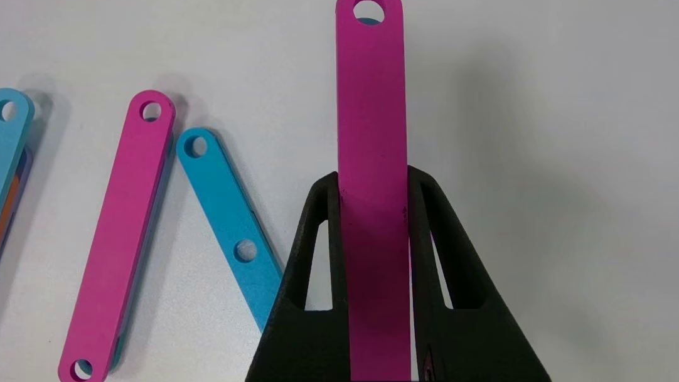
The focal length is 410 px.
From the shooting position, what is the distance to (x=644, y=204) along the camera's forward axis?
178 millimetres

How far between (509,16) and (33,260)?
24.5 cm

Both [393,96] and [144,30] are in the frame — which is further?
[144,30]

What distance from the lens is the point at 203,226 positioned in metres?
0.183

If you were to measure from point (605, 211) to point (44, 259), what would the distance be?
0.253 meters

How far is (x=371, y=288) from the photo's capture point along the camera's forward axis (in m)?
0.119

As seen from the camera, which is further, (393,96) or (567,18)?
(567,18)

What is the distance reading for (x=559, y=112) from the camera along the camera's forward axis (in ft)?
0.603

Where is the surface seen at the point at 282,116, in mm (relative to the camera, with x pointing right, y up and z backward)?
(-26, 34, -187)

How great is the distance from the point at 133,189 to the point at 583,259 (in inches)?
7.71

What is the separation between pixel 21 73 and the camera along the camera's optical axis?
193 millimetres

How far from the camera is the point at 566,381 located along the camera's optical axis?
6.74 inches

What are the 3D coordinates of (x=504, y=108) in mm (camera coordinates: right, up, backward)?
(74, 37, -185)

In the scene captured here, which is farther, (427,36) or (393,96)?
(427,36)

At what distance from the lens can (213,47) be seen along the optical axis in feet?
0.627

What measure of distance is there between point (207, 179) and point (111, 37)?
0.085 m

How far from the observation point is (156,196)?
185 mm

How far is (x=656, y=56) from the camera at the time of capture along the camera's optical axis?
18.5cm

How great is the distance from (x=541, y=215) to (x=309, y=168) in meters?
0.105

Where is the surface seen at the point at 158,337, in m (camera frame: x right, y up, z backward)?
(-0.081, -0.065, -0.179)

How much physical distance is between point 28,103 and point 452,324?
197mm
